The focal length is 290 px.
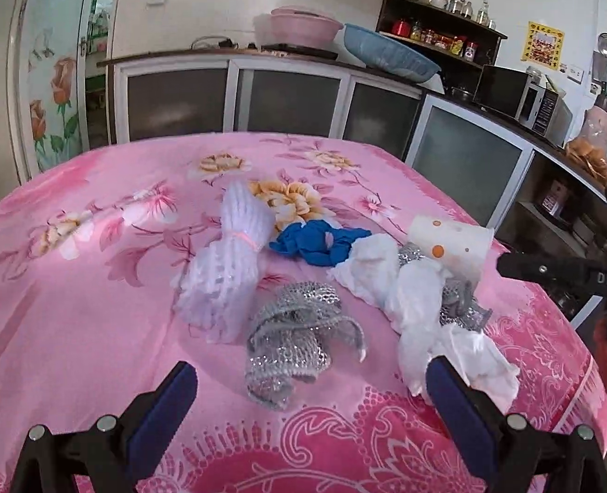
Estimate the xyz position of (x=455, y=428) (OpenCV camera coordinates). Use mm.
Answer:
(51, 59, 71)

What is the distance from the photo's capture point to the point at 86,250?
21.5 centimetres

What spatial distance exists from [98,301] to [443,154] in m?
1.403

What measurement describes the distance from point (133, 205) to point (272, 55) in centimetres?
90.2

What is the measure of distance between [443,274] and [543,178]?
126.7 centimetres

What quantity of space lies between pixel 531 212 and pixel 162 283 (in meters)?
1.341

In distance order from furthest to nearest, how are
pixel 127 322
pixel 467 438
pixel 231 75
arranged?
pixel 231 75, pixel 127 322, pixel 467 438

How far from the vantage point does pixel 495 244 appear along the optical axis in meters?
0.378

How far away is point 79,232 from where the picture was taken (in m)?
0.221

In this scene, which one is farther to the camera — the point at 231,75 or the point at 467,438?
the point at 231,75

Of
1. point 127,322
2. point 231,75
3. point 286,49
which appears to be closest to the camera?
point 127,322

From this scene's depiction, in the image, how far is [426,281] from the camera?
0.621 feet

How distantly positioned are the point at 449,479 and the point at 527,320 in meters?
0.228

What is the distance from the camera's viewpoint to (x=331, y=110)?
3.725 ft

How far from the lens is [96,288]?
0.186m

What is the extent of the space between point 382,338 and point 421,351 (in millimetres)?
50

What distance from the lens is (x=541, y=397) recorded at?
164 millimetres

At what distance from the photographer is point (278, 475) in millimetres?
112

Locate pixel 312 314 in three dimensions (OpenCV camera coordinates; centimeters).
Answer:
(0.4, 3.6, 14.7)

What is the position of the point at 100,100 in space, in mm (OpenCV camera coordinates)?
(-1478, -1128, 1513)

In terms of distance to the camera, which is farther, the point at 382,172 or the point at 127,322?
the point at 382,172

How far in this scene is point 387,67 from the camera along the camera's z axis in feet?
3.658
